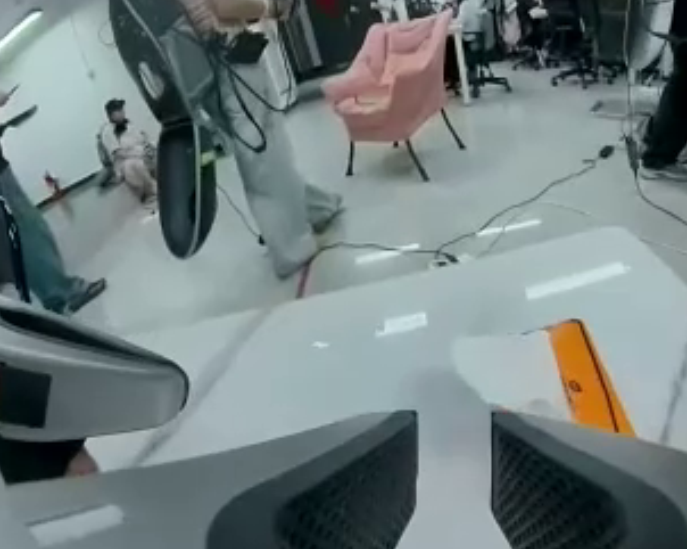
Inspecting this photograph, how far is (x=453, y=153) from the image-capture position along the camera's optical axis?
1.99 m

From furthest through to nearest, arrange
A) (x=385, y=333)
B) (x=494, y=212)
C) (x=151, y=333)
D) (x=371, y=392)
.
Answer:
(x=494, y=212)
(x=151, y=333)
(x=385, y=333)
(x=371, y=392)

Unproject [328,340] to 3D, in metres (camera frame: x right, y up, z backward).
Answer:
(-0.022, -0.093, -0.499)

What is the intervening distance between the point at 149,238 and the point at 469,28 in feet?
10.87

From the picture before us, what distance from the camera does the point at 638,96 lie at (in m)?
1.95

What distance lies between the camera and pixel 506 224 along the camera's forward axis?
49.12 inches

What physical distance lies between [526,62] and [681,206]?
164.27 inches

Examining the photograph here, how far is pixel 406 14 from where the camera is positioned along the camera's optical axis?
8.215 feet

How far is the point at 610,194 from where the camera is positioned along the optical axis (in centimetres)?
115.7

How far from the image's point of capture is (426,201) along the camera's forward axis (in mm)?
1604

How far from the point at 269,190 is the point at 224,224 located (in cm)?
103.5

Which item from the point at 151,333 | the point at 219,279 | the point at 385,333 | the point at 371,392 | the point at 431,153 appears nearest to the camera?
the point at 371,392

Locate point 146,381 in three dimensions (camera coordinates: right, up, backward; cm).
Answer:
(-8.5, -4.5, -14.5)

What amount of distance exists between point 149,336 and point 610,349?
765 millimetres

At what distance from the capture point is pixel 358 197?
189.4 cm

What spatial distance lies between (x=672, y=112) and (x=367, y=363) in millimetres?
1725

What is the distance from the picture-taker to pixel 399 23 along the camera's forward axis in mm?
1914

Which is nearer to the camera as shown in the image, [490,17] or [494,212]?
[494,212]

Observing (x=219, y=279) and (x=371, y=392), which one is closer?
(x=371, y=392)

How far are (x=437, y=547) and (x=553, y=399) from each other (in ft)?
0.55

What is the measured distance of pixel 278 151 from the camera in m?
1.32

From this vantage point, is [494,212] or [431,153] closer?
[494,212]

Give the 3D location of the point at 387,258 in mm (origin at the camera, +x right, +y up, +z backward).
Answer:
(170, 61, -1348)
